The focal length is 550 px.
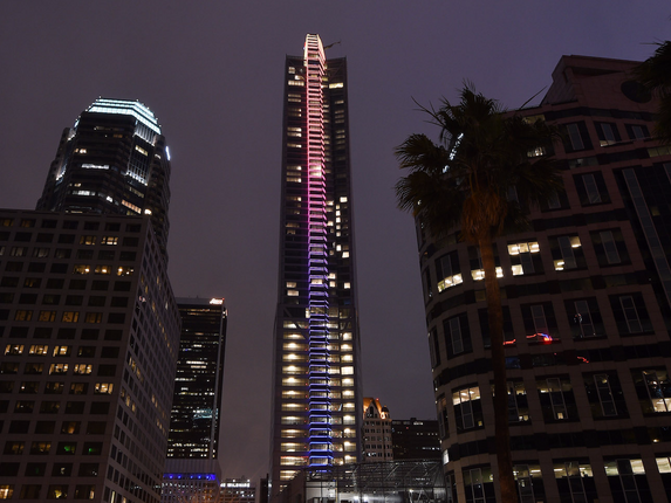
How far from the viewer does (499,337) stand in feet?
58.7

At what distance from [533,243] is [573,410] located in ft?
56.9

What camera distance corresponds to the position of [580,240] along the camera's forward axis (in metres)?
58.2

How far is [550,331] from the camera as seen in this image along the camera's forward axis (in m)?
54.4

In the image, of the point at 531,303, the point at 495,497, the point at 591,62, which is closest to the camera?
the point at 495,497

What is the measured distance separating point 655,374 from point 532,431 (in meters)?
12.8

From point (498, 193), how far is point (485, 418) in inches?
1404

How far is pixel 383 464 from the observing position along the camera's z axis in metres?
74.9

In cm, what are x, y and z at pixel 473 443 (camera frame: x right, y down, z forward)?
(1287, 1771, 5056)

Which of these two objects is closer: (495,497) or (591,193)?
(495,497)

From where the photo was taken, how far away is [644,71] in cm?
1711

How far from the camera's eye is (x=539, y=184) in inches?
813

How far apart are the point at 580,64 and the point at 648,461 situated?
52289 mm

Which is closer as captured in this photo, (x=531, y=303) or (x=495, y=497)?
(x=495, y=497)

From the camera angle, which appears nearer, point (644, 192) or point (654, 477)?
point (654, 477)

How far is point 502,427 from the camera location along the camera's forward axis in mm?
16427

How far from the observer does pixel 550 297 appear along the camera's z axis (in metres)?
55.7

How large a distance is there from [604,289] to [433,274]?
16941 millimetres

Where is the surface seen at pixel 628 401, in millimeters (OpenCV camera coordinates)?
(26839, 13712, 50509)

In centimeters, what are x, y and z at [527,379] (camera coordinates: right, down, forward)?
(1847, 1221, 5253)

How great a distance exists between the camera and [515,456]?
50.0 meters

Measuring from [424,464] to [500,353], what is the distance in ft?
200

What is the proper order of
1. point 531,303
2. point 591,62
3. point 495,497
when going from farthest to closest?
point 591,62 → point 531,303 → point 495,497
